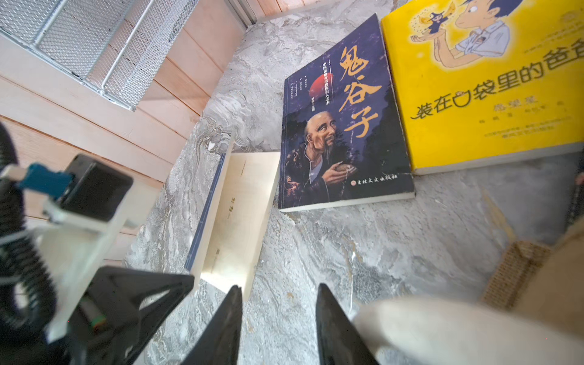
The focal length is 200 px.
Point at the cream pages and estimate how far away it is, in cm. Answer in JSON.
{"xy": [240, 205], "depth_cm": 30.1}
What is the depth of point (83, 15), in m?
0.32
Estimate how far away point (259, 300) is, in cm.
24.4
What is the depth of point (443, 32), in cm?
21.6
